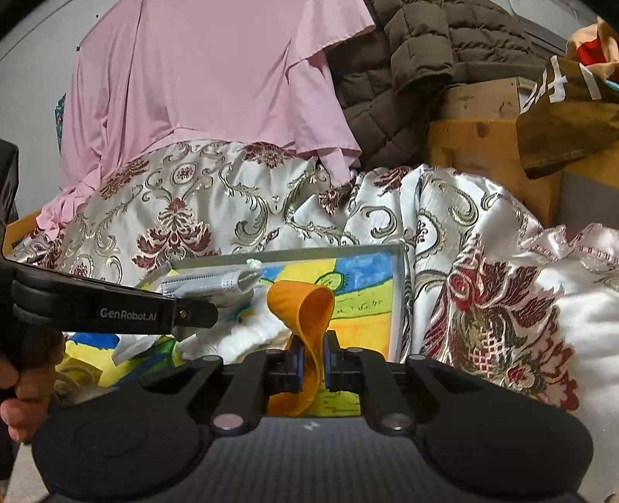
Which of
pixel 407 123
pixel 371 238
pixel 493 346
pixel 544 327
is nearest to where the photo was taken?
pixel 544 327

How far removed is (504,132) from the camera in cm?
28.4

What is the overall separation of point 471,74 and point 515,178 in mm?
285

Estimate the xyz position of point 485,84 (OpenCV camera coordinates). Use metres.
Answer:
(0.279, -0.300, 0.331)

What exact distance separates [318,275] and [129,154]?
0.897 metres

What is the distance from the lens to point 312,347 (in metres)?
0.121

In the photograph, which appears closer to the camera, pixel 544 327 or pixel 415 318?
pixel 544 327

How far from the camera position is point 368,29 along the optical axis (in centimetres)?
44.6

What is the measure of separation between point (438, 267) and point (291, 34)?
922 mm

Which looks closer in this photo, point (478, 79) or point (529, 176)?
point (529, 176)

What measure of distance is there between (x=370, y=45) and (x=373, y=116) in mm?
181

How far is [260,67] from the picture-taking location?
0.749 metres

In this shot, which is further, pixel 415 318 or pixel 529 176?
pixel 529 176

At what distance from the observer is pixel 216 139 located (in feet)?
2.049

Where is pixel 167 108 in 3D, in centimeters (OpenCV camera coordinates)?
(-47.2, -51.7, 73.3)

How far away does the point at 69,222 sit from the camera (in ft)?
1.791

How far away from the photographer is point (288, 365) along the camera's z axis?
0.319ft

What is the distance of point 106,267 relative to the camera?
41.5 centimetres

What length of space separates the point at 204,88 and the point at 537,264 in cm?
97.1

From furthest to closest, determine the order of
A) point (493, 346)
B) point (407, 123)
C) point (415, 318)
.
point (407, 123), point (415, 318), point (493, 346)

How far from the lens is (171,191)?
494 mm

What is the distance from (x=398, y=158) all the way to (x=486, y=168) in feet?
0.743

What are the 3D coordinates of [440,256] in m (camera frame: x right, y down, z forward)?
(0.112, -0.011, 0.237)
